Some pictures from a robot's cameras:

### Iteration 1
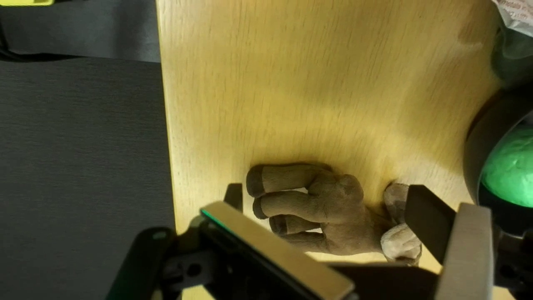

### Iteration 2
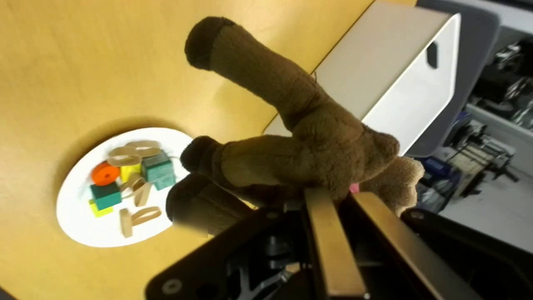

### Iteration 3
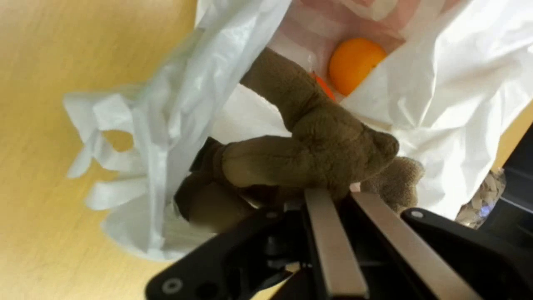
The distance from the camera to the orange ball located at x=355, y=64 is 38.9 cm.
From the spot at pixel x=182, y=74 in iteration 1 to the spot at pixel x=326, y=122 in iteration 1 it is 15.2 cm.
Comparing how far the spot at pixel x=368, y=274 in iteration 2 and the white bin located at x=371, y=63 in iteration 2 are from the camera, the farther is the white bin located at x=371, y=63 in iteration 2.
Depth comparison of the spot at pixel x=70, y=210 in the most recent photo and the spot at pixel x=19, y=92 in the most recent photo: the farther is the spot at pixel x=70, y=210 in the most recent photo.
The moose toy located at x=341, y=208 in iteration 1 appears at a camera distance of 30.6 cm.
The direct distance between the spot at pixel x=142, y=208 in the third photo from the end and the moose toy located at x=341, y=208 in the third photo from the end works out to 132.4 cm.
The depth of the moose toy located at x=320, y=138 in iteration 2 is 13.3 cm.
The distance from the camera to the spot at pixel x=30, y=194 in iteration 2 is 39.9 cm.
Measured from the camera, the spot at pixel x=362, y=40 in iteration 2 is 59.1 cm away.
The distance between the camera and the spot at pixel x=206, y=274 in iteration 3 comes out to 8.5 cm.
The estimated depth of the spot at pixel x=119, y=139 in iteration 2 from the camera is 41.6 cm.
